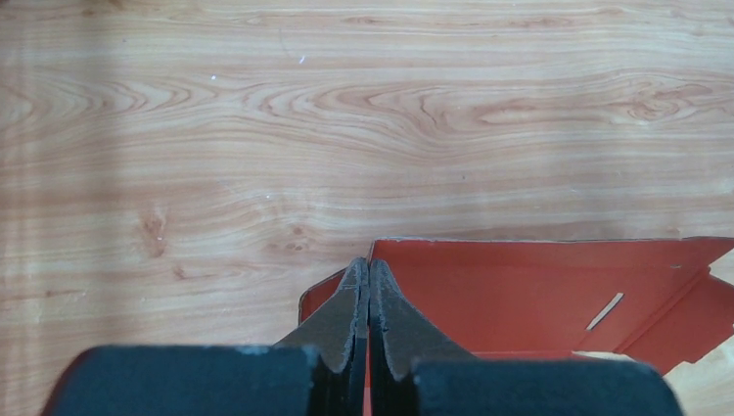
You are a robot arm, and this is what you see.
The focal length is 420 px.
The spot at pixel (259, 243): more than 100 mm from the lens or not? Yep.
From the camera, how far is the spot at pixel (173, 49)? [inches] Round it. Looks like 12 in.
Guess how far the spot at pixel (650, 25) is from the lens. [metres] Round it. About 0.36 m from the camera.
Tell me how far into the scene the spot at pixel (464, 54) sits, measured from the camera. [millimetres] Roughly 330 mm from the viewpoint.
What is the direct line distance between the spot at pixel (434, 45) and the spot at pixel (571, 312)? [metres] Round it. I get 0.22 m.
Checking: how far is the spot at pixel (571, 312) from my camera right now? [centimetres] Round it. Depth: 19 cm.
